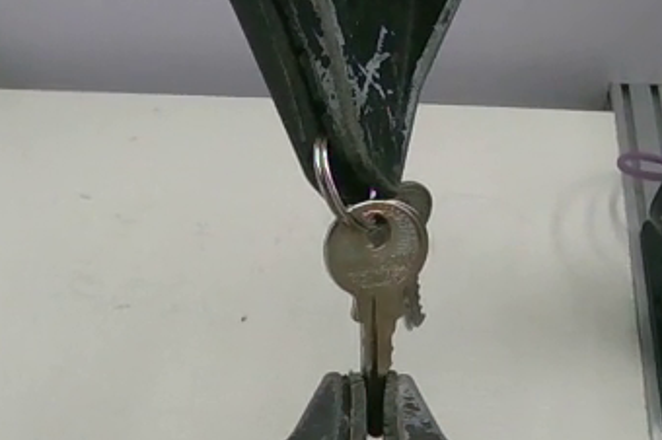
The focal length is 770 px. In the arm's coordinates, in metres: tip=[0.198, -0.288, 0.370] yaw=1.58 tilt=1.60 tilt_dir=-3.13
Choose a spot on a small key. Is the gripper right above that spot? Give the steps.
Small key: pixel (411, 193)
Spot straight below the gripper: (377, 392)
Error right in the picture: about 0.008 m
Error up in the picture: about 0.023 m
Picture right, in the arm's axes = (cos(yaw), sin(yaw)) = (cos(1.58), sin(1.58)) = (-0.009, 1.000)
Picture up, in the arm's axes = (-sin(yaw), cos(yaw)) = (-1.000, -0.009)
Move = error right * picture right + error up * picture up = 0.008 * (-0.009, 1.000) + 0.023 * (-1.000, -0.009) = (-0.023, 0.008) m
New position = tip + move = (0.198, -0.288) + (-0.023, 0.008) = (0.175, -0.280) m
Length of the move = sqrt((-0.023)^2 + 0.008^2) = 0.024 m
Lined up (within 0.02 m)? 0.024 >= 0.02, so no
